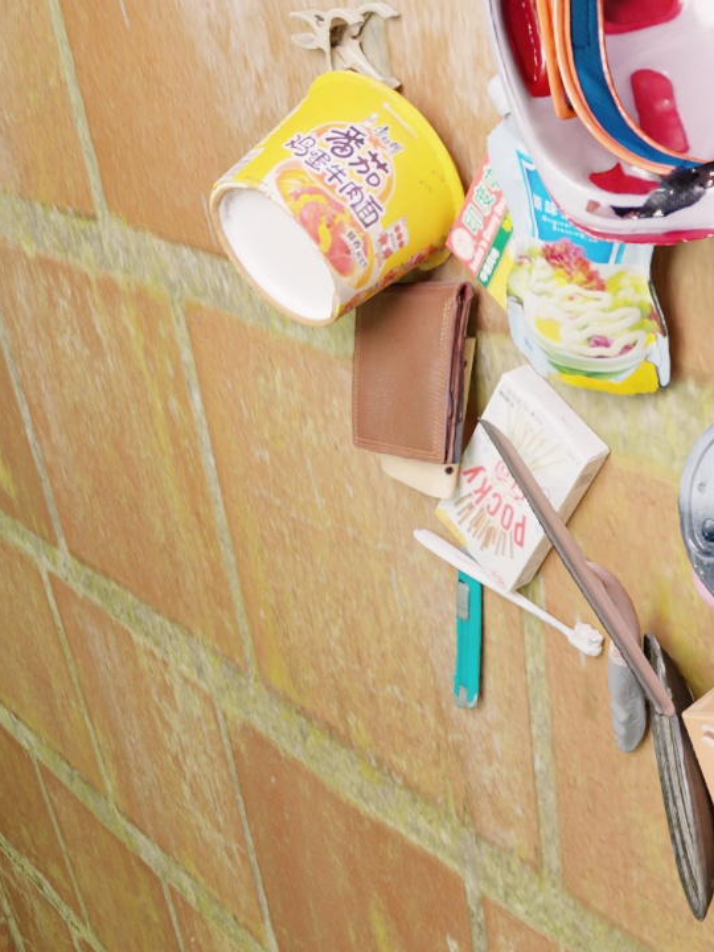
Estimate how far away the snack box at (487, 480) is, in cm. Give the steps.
Edges: (562, 397), (466, 553)
Physical size ≈ 12.6 cm
Size in pixels = √((562 - 466)² + (553 - 397)²) = 183 px
Focal length ≈ 1210 px
Distance = focal length × physical size / size in pixels = 1210 × 12.6 / 183 = 83.3 cm
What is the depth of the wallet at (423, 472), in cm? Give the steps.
Edges: (468, 337), (445, 499)
Physical size ≈ 11.7 cm
Size in pixels = √((468 - 445)² + (499 - 337)²) = 164 px
Distance = focal length × physical size / size in pixels = 1210 × 11.7 / 164 = 86.3 cm
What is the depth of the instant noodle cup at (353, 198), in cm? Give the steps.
Edges: (253, 287), (424, 116)
Physical size ≈ 15.4 cm
Size in pixels = √((424 - 253)² + (287 - 116)²) = 242 px
Distance = focal length × physical size / size in pixels = 1210 × 15.4 / 242 = 77.0 cm
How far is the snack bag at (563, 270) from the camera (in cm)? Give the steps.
Edges: (497, 80), (531, 363)
Physical size ≈ 15.8 cm
Size in pixels = √((531 - 497)² + (363 - 80)²) = 285 px
Distance = focal length × physical size / size in pixels = 1210 × 15.8 / 285 = 67.1 cm
